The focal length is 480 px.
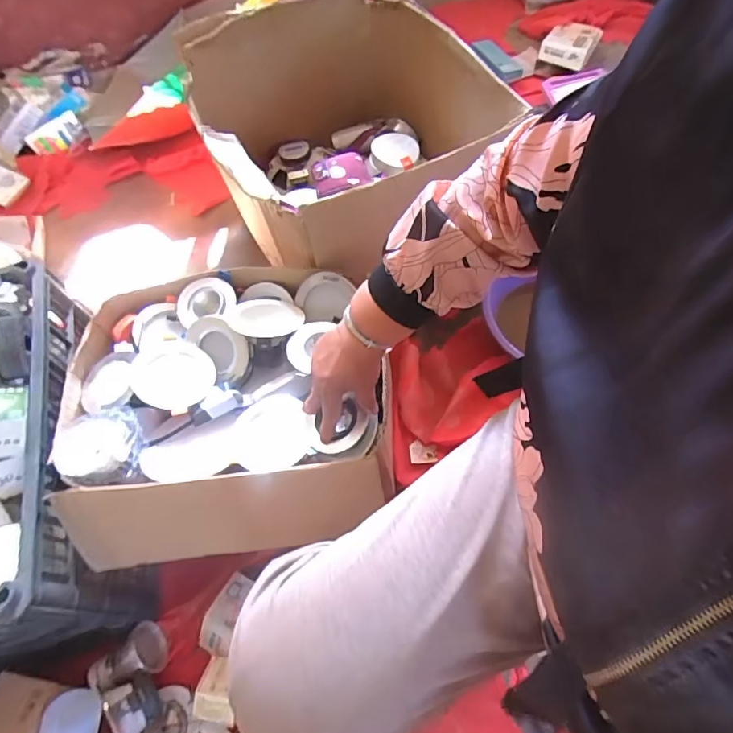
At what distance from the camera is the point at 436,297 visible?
0.443m

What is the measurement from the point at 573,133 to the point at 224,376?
55.0 centimetres

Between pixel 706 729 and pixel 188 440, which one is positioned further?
pixel 188 440

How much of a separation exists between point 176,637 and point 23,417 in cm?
36.9

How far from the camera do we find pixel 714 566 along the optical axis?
0.579 ft

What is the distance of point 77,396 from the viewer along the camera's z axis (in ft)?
2.226

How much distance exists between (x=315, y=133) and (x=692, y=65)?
1.028m

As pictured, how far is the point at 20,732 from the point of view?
25.20 inches

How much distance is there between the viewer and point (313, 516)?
1.952ft

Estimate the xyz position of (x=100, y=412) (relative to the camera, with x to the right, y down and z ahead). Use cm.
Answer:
(-32.0, 5.3, 64.9)

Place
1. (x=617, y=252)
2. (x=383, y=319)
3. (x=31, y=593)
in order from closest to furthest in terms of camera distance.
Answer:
(x=617, y=252), (x=383, y=319), (x=31, y=593)

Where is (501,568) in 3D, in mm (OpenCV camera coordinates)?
(94, 137, 328)

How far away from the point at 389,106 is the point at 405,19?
0.565 ft

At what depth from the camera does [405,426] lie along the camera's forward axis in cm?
83.9

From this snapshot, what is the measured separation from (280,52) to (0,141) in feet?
2.835

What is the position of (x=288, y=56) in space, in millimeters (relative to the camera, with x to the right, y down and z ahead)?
(-149, -619, 950)

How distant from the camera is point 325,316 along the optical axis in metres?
0.717

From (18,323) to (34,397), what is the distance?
11.3 centimetres

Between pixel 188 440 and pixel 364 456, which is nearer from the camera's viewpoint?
pixel 364 456

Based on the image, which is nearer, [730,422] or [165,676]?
[730,422]

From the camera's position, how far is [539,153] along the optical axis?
1.027 feet

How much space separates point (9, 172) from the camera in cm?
126.1

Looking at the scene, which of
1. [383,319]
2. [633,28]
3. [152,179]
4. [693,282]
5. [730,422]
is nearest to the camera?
[730,422]
